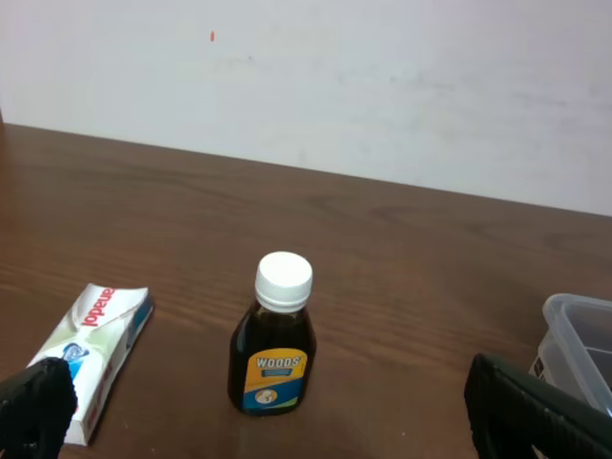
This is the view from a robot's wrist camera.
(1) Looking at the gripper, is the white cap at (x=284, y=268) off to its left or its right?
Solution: Right.
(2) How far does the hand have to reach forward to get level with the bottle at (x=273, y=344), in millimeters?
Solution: The bottle at (x=273, y=344): 109 mm.
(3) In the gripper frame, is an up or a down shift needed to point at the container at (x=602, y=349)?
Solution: In the end effector's frame, pointing straight at the container at (x=602, y=349) requires the gripper to move down.
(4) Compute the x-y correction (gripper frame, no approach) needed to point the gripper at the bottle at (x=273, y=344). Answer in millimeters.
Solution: The sideways and vertical offset from the gripper's axis to the bottle at (x=273, y=344) is 7 mm to the right and 87 mm down.
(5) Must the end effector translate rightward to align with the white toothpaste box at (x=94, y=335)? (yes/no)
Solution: No
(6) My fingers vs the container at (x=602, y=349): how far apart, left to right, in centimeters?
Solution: From here, 20.9 cm to the right.
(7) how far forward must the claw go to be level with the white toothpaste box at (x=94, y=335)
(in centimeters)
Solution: Roughly 14.3 cm.
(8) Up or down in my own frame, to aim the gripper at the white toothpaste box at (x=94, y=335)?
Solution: It's down in the gripper's frame.
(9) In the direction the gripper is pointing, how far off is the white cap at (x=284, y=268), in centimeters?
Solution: Close to 12.0 cm.
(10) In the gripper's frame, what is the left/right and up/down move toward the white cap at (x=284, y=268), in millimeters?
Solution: It's 13 mm to the right and 43 mm down in the gripper's frame.
